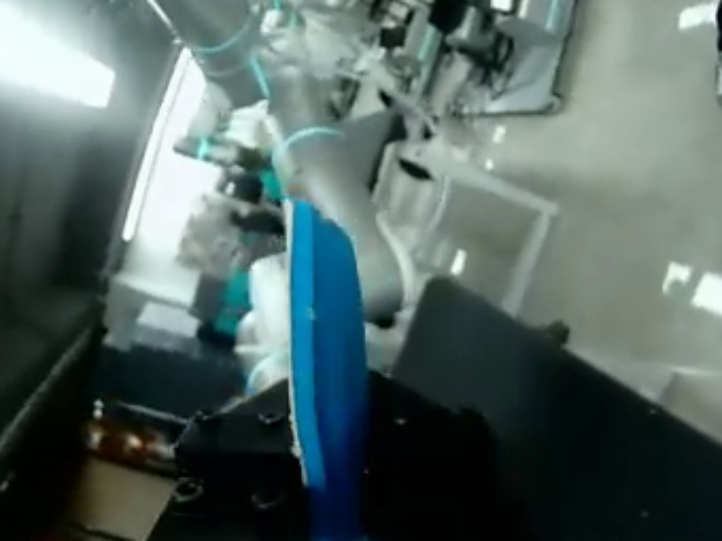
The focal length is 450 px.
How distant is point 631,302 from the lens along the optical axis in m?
1.12

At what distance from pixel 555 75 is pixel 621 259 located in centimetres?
85.6

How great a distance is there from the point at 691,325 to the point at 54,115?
4428 mm

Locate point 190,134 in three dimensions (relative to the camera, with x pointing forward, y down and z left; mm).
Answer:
(1345, -435, 557)

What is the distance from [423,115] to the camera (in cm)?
282.8

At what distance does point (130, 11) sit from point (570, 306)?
14.552 feet

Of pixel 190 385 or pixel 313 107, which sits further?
pixel 190 385

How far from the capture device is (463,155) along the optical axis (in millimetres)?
2358

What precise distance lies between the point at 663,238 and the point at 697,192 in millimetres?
166

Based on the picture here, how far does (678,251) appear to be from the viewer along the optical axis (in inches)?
39.27

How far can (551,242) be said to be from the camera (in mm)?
1542

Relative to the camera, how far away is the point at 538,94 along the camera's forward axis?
1.67m

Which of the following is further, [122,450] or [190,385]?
[122,450]

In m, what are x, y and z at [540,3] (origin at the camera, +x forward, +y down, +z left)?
(1.485, -1.053, -0.752)

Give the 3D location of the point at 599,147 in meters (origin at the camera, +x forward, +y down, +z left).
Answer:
(1.372, -0.403, -0.841)

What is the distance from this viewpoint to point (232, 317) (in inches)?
79.93

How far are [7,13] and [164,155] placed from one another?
357.6cm

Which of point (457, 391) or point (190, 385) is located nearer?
point (457, 391)

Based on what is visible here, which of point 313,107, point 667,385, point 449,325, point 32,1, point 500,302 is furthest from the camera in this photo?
point 32,1

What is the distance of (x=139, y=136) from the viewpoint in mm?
4443

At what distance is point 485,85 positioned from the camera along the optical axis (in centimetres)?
211.5

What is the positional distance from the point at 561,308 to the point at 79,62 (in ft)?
8.66

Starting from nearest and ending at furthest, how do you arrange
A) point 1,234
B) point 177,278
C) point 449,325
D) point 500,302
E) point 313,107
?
point 313,107 → point 449,325 → point 500,302 → point 1,234 → point 177,278
